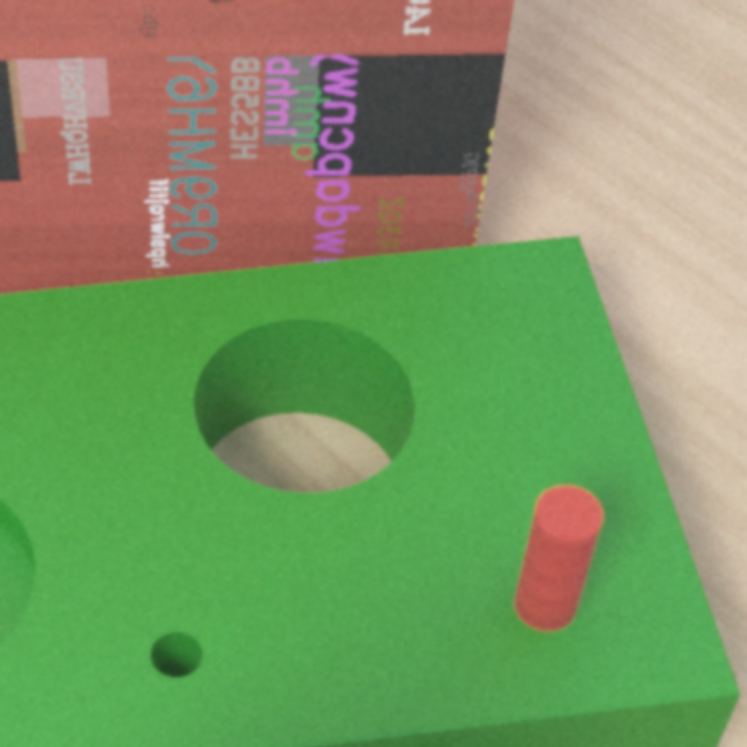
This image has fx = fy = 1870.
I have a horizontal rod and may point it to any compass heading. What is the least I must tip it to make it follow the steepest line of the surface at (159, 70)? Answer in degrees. 90
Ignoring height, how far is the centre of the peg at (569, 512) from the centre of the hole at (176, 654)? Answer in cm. 5.3
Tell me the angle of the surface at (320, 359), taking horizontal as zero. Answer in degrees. 90
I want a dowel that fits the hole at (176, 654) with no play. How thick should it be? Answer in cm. 0.7
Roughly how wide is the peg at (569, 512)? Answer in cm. 0.9
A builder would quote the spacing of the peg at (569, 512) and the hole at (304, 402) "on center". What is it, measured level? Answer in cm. 4.9
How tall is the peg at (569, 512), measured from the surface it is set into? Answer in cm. 2.3
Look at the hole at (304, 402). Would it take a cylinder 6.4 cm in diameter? No.
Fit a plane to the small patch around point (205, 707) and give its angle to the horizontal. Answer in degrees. 0
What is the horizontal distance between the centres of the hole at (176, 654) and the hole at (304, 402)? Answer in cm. 4.9
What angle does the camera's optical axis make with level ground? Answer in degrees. 50
